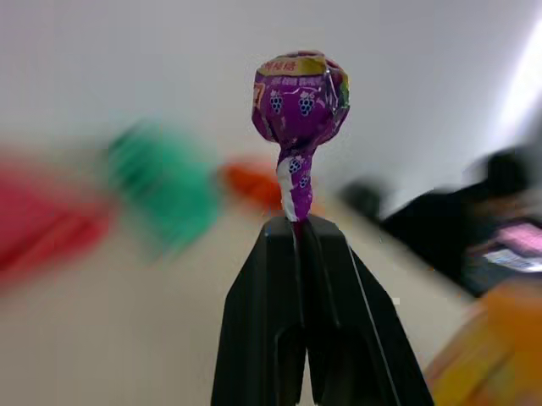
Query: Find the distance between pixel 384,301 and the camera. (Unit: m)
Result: 0.064
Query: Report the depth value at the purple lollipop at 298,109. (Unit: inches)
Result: 3.4
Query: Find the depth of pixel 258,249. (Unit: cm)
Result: 7.4
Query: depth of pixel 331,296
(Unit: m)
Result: 0.062
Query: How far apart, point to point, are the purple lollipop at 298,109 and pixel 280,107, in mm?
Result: 5
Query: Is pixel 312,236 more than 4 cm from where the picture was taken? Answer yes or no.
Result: Yes
